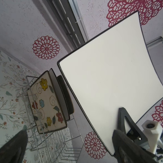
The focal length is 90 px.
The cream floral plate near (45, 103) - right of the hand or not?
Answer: no
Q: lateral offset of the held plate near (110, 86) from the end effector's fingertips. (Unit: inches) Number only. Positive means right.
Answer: +3.6
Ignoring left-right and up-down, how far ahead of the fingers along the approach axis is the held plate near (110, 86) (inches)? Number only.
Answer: 4.7
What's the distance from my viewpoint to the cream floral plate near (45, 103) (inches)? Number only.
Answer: 15.6
